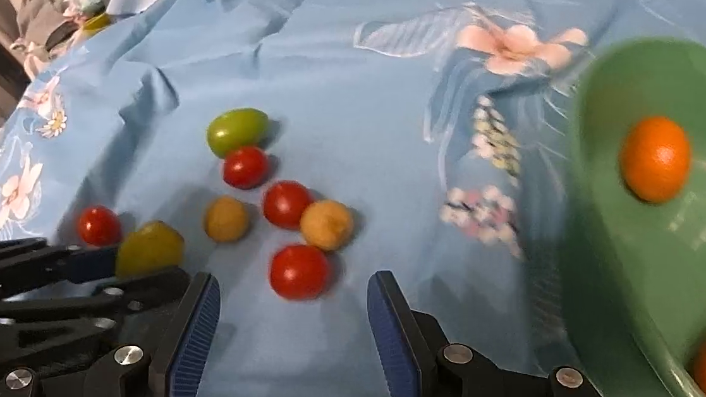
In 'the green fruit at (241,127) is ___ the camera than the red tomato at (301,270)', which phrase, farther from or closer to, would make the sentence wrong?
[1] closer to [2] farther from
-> 1
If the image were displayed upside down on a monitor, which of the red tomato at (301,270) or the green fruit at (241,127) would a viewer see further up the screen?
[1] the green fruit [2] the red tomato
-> 2
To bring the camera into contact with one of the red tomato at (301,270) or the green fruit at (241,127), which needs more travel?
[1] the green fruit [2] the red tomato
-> 1
